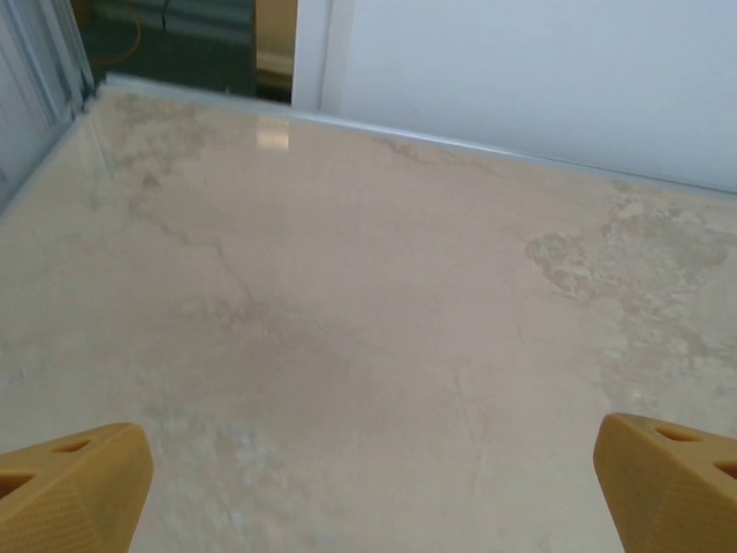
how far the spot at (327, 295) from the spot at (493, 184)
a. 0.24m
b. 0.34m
a. 0.24m
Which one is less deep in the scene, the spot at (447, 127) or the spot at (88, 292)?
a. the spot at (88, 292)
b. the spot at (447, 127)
a. the spot at (88, 292)
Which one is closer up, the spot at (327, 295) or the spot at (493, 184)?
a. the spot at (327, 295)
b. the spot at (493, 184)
a. the spot at (327, 295)
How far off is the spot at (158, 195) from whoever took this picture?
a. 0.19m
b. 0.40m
b. 0.40m
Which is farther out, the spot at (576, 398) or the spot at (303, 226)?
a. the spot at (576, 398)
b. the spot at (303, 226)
b. the spot at (303, 226)
